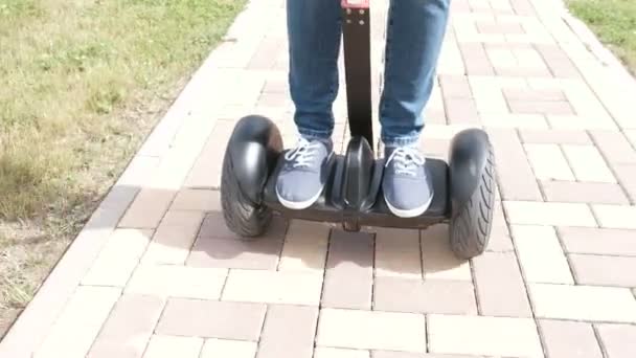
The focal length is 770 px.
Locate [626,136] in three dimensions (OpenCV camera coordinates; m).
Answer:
(1.21, -0.17, 3.04)

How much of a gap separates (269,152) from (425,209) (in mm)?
491

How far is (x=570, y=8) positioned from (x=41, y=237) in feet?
11.6

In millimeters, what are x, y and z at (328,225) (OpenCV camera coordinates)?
(34, 146, 2412)

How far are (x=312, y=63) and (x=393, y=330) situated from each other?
0.76 metres

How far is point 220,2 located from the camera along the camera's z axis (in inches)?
182

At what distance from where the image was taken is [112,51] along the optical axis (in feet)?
12.4

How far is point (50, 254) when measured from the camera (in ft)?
7.48

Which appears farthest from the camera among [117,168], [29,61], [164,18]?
[164,18]

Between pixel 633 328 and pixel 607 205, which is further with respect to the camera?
pixel 607 205

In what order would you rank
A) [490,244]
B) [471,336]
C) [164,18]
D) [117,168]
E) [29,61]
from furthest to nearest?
[164,18] > [29,61] > [117,168] > [490,244] > [471,336]

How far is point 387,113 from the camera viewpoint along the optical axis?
218cm

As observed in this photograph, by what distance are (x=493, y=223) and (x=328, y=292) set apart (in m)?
0.63

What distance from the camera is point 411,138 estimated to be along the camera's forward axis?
218 cm

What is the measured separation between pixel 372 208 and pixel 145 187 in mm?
900

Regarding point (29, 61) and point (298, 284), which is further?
point (29, 61)

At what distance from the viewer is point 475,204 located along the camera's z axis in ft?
6.81

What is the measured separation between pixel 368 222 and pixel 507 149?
1.02 m

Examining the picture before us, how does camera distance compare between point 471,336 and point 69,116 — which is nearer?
point 471,336

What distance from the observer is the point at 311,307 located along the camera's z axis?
2057 mm

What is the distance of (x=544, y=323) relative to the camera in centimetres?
199

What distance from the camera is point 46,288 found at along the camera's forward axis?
2.12 m

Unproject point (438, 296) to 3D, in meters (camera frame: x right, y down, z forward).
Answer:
(0.33, 0.32, 2.10)
